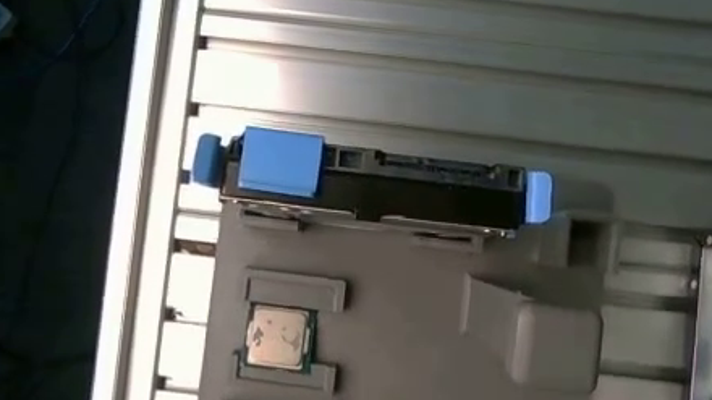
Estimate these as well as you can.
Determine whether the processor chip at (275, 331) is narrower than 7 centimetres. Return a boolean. True
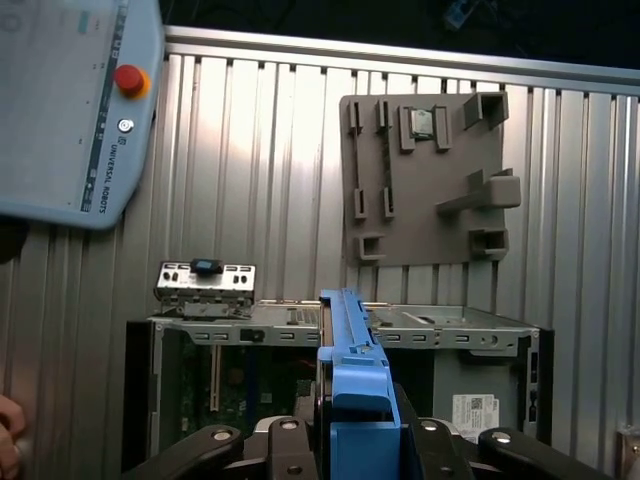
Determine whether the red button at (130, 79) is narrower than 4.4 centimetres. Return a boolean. True
